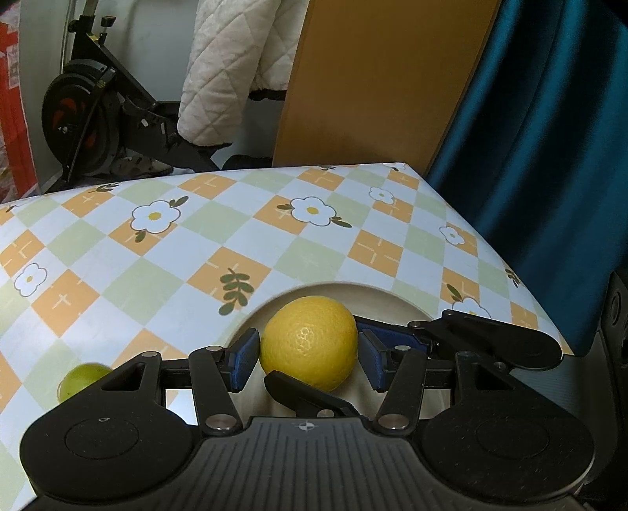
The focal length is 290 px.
shallower of the lemon at (x=310, y=344) and the beige plate at (x=393, y=299): the lemon
the surface at (x=164, y=97) depth: 98.2 centimetres
depth of the surface at (x=93, y=85): 64.7 centimetres
camera depth of the surface at (x=439, y=343): 15.1 centimetres
